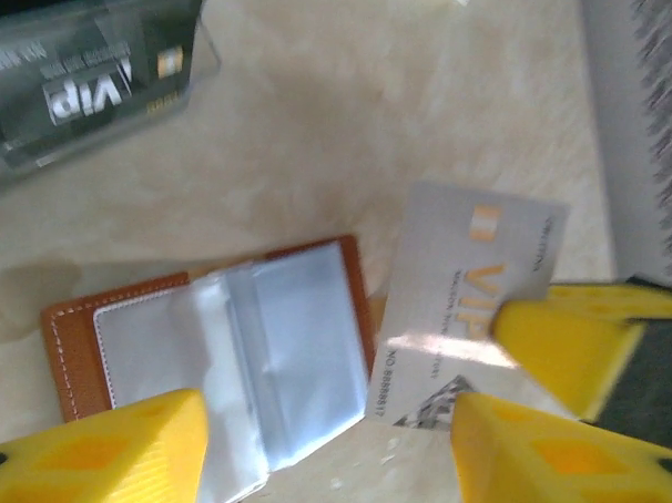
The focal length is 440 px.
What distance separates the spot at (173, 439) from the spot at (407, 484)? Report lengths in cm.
They're about 23.9 cm apart.

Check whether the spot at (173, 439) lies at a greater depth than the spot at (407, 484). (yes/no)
no

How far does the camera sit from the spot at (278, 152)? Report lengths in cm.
22.6 cm or so.

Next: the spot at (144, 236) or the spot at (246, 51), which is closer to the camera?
Going with the spot at (144, 236).

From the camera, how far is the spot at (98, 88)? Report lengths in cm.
It's about 14.5 cm away.

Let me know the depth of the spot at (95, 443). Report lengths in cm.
Looks like 7.0 cm.

